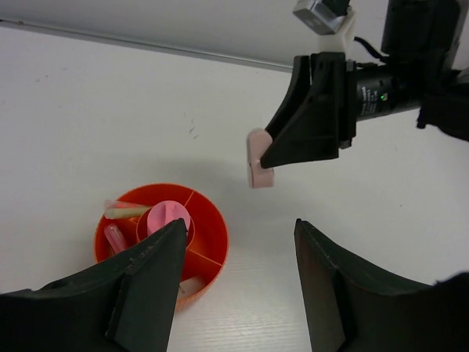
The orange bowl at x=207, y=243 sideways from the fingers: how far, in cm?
Left 5.4 centimetres
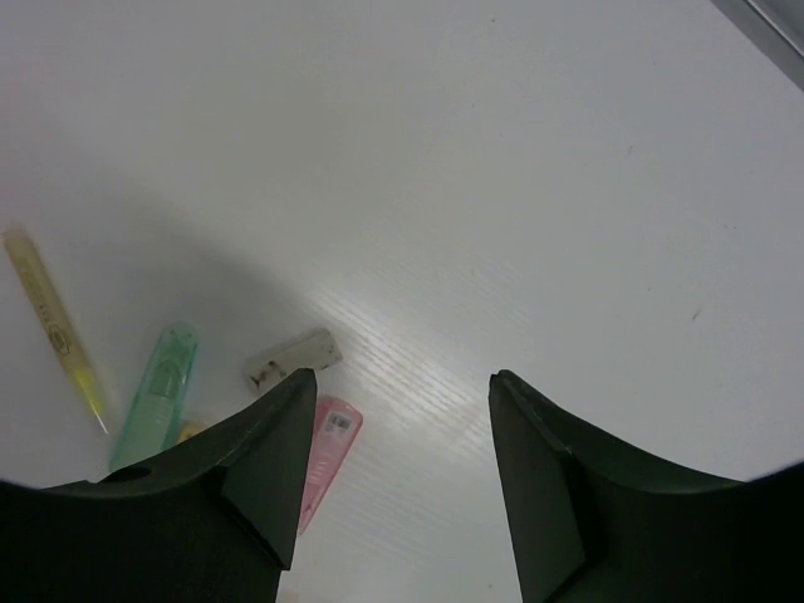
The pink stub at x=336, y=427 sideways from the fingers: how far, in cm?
Left 4.1 centimetres
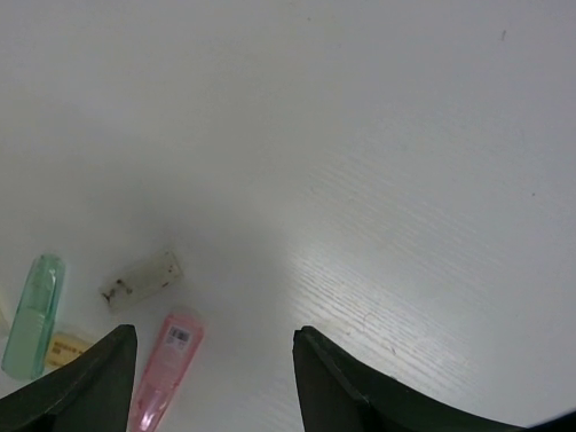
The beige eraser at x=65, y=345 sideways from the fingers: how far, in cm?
Left 10.0 centimetres
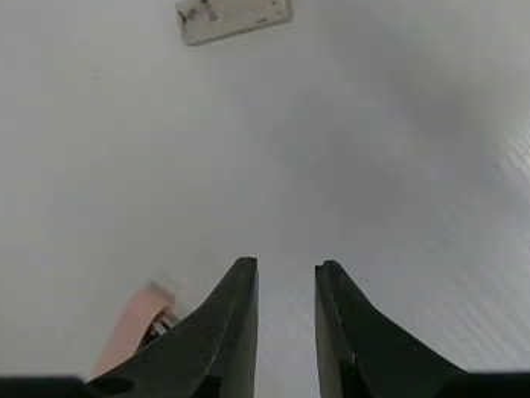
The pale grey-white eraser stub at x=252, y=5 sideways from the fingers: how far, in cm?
Left 1.6 centimetres
